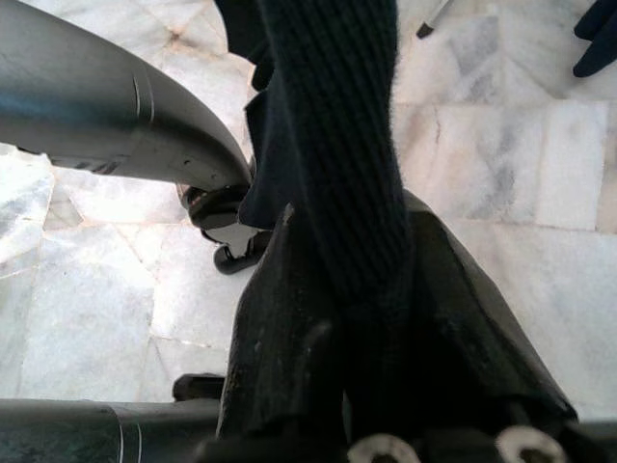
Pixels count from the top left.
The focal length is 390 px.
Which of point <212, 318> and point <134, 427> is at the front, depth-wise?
point <134, 427>
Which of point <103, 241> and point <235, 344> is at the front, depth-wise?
point <235, 344>
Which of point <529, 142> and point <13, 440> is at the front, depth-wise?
point <13, 440>
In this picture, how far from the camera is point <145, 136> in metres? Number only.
0.300
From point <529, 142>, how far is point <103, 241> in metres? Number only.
0.970
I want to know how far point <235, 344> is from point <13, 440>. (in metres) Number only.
0.264
